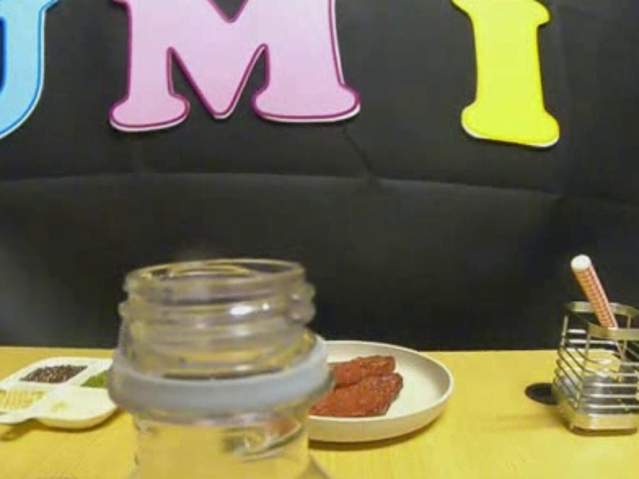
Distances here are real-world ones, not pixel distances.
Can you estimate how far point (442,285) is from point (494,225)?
12.7 centimeters
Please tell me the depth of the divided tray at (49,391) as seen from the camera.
44.6 centimeters
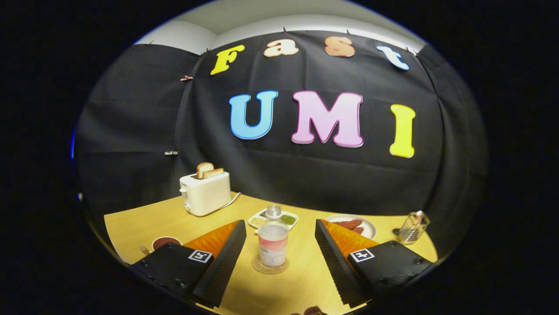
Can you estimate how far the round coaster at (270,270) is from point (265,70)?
105.0 centimeters
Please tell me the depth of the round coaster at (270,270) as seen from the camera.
23.9 centimeters
